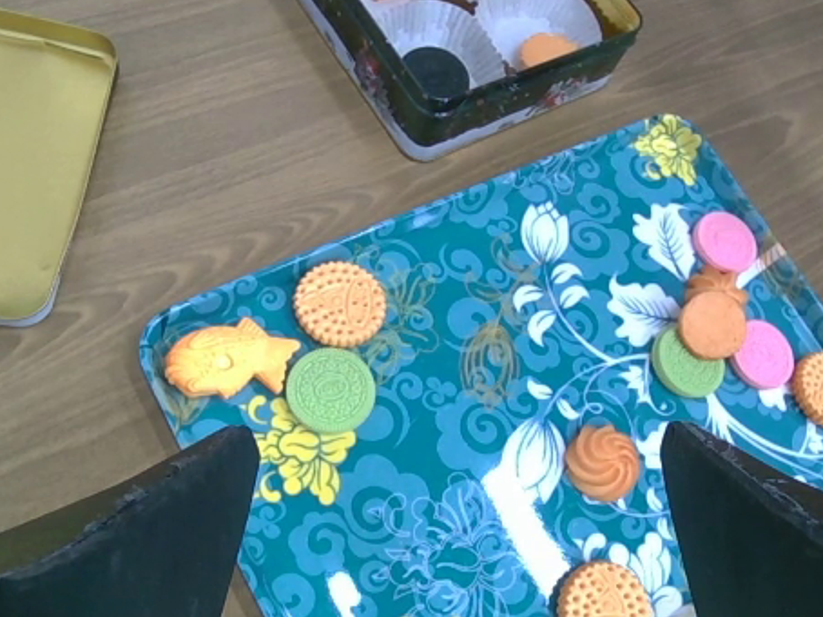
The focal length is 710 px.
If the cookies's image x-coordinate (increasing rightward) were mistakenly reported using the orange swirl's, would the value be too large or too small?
too large
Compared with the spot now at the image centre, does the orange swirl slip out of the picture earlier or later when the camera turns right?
later
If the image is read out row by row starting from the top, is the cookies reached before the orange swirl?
yes
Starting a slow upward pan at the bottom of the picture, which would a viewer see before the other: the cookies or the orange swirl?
the orange swirl
